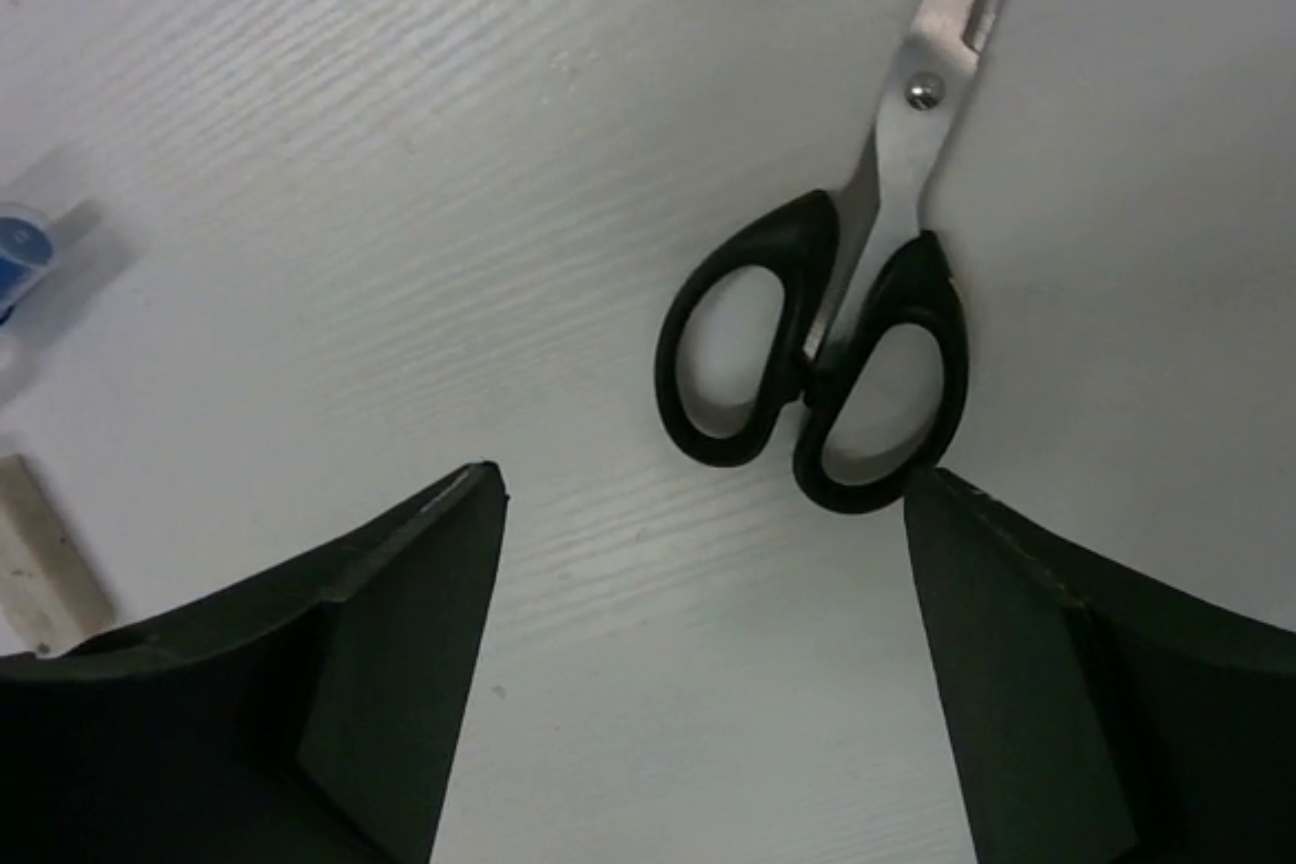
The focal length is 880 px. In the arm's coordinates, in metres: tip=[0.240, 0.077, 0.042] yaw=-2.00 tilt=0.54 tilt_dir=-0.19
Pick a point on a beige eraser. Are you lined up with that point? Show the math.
Beige eraser: at (56, 605)
Where the gripper would land: (733, 392)
Gap right in the picture ≈ -0.179 m
Gap up in the picture ≈ -0.065 m
Picture right, in the arm's axes = (cos(yaw), sin(yaw)) = (cos(-2.00), sin(-2.00)) = (-0.416, -0.909)
Picture up, in the arm's axes = (-sin(yaw), cos(yaw)) = (0.909, -0.416)
Move = gap right × picture right + gap up × picture up = -0.179 × (-0.416, -0.909) + (-0.065) × (0.909, -0.416) = (0.015, 0.190) m
New position = tip + move = (0.240, 0.077) + (0.015, 0.190) = (0.255, 0.267) m
Distance to move = √(0.015² + 0.190²) = 0.191 m
Lined up (within 0.02 m)? 0.191 ≥ 0.02, so no
